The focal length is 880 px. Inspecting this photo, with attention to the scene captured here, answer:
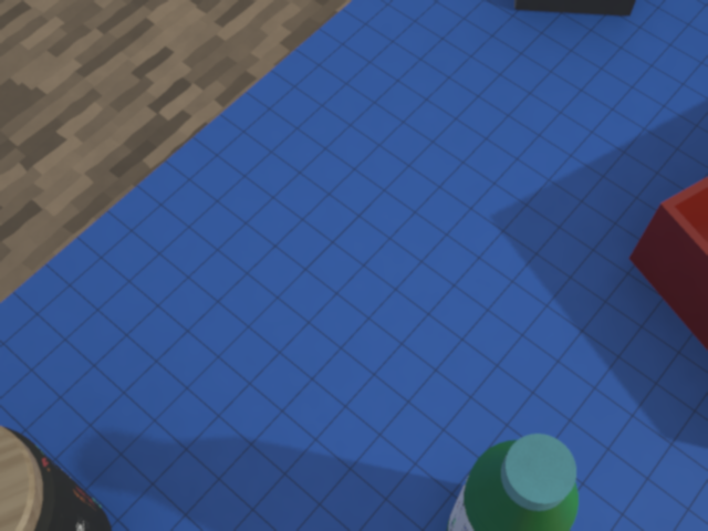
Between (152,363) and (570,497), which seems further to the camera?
(152,363)

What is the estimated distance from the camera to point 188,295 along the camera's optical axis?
0.57m

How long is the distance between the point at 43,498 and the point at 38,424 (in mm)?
152

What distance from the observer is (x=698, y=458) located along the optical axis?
0.52 meters

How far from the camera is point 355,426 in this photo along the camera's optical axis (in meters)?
0.53

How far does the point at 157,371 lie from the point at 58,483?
0.489 ft

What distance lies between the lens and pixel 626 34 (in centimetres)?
68.1

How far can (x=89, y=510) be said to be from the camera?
452 mm

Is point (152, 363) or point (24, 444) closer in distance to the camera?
point (24, 444)

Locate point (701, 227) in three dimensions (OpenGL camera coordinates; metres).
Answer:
(0.236, 0.026, -0.596)

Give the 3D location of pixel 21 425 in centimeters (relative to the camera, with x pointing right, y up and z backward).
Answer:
(-20.1, -9.7, -53.1)

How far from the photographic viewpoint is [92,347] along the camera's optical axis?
0.56m

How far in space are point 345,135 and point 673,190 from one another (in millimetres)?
233

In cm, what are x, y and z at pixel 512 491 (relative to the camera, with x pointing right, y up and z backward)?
(6.7, -9.6, -37.2)

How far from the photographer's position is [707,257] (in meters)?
0.51

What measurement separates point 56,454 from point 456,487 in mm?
237

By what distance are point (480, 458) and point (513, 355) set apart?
0.483 ft

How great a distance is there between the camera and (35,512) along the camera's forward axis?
1.242 ft

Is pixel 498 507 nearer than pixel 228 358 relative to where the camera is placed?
Yes

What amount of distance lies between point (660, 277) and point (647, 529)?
158mm

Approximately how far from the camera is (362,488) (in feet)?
1.69
